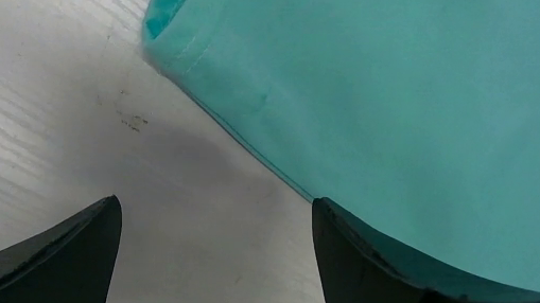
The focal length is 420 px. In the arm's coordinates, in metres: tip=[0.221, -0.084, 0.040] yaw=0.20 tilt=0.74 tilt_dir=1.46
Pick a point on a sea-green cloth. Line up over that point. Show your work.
Sea-green cloth: pixel (378, 41)
Where the gripper would land: (203, 187)
Offset right in the picture ~ 0.075 m
Offset up in the picture ~ 0.060 m
Picture right, in the arm's axes = (cos(yaw), sin(yaw)) = (cos(0.20), sin(0.20)) = (0.980, 0.199)
Picture up, in the arm's axes = (-sin(yaw), cos(yaw)) = (-0.199, 0.980)
Move = offset right * picture right + offset up * picture up = 0.075 * (0.980, 0.199) + 0.060 * (-0.199, 0.980) = (0.062, 0.074) m
New position = tip + move = (0.221, -0.084) + (0.062, 0.074) = (0.283, -0.010) m
Length of the move = sqrt(0.062**2 + 0.074**2) = 0.097 m
Lined up already (within 0.02 m)? 0.097 >= 0.02, so no
